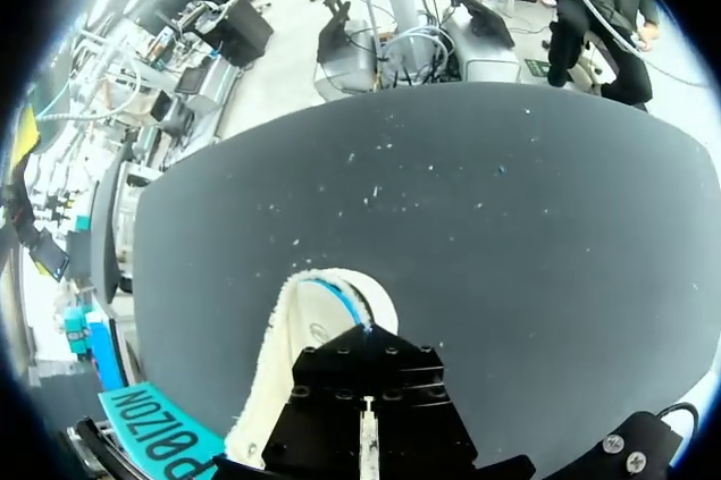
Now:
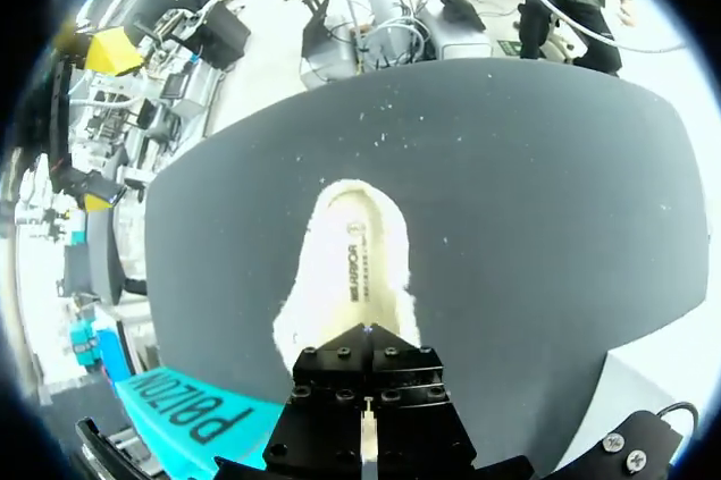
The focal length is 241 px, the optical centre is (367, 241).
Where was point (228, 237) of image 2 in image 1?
[201, 284]
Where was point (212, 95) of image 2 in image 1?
[228, 93]
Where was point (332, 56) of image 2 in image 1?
[349, 63]
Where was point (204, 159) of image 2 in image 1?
[185, 184]
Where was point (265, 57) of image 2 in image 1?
[283, 58]
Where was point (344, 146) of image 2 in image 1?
[328, 202]
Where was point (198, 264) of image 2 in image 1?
[175, 301]
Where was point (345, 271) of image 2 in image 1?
hidden
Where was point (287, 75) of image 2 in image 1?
[305, 79]
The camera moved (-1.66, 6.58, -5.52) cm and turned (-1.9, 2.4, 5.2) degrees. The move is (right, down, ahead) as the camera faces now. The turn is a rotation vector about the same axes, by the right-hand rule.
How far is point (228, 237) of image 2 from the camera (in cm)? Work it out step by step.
In image 1: (201, 284)
Lens distortion: too large to triangulate
Depth ≈ 27.8 cm
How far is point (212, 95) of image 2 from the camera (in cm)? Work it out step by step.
In image 1: (228, 93)
Lens distortion: too large to triangulate
Depth ≈ 130.2 cm
